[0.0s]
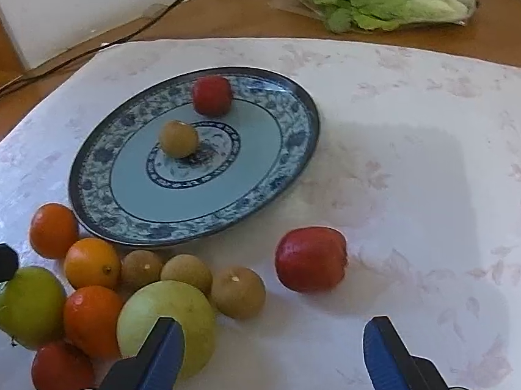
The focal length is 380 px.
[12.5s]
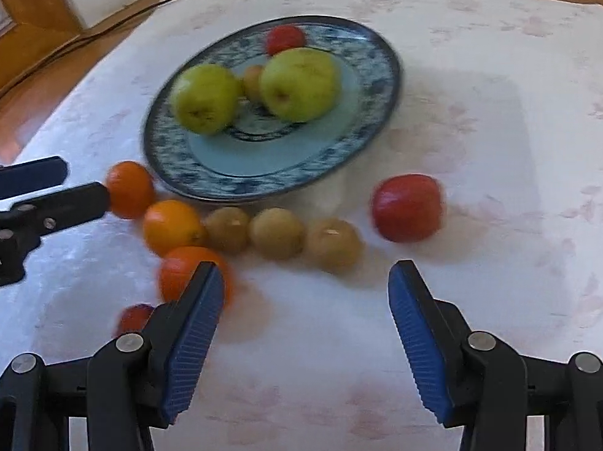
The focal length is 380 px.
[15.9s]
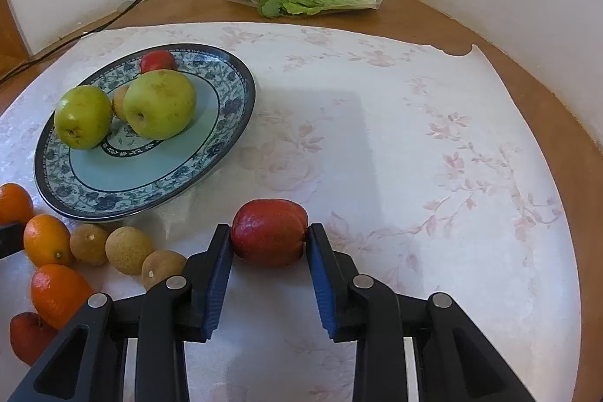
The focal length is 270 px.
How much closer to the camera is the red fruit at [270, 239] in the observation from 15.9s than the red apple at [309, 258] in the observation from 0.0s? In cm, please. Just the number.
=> 5.8
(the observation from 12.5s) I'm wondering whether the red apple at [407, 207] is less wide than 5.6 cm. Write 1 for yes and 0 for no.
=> 1
